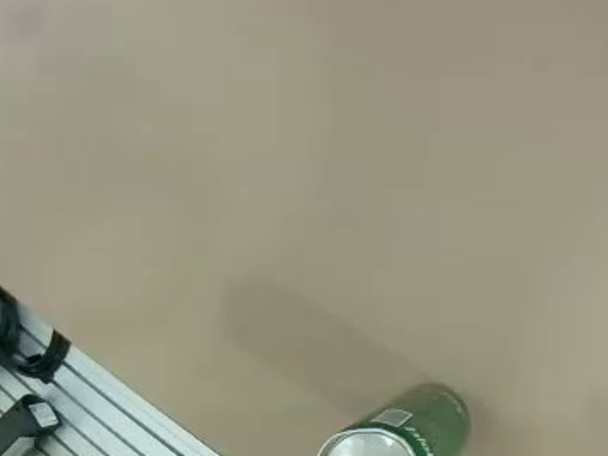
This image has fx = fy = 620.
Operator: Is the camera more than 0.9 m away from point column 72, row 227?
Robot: No
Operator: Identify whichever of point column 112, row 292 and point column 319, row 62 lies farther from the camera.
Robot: It would be point column 112, row 292.
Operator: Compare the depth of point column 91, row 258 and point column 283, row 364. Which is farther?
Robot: Point column 91, row 258 is further.
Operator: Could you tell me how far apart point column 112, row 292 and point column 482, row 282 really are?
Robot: Just about 0.29 m.
